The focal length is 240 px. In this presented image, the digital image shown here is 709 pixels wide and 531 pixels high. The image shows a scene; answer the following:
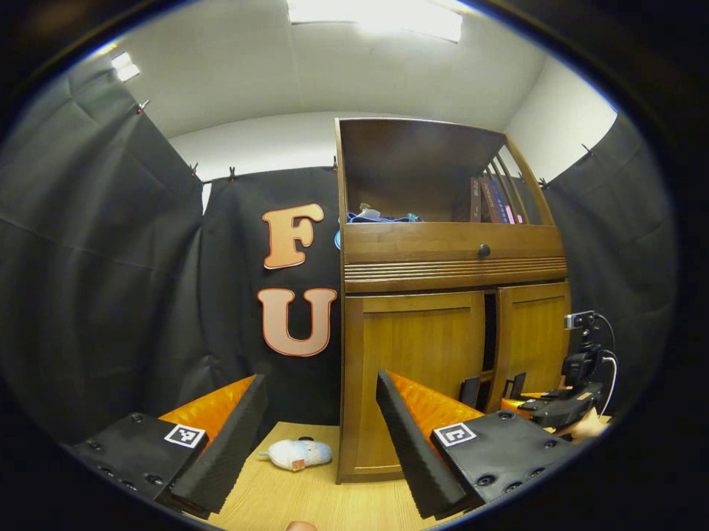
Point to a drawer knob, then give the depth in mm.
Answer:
[483, 251], 411 mm

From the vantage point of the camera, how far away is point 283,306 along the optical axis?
2.925ft

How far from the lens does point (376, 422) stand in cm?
36.1

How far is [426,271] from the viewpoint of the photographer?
1.387 feet

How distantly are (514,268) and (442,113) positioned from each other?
249.2 cm

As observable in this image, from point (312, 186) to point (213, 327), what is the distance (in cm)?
87.9

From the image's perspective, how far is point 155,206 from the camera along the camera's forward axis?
63.1 centimetres

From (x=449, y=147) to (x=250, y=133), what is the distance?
2.12 metres

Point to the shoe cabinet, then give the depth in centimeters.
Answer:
[451, 295], 41.1 centimeters

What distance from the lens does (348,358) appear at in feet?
1.28

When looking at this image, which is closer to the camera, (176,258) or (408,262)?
(408,262)

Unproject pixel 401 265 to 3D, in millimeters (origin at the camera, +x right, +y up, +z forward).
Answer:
(87, 1, 429)

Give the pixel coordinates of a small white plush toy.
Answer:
(298, 454)

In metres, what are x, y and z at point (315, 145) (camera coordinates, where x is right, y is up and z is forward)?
(-0.314, 1.244, 1.876)

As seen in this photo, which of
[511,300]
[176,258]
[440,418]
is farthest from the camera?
[176,258]

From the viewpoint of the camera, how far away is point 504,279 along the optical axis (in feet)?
1.35

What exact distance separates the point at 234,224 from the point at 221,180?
0.38m

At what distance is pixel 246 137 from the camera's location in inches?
74.61

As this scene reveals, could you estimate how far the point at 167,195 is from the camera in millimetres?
708

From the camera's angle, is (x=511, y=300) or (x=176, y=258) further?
(x=176, y=258)
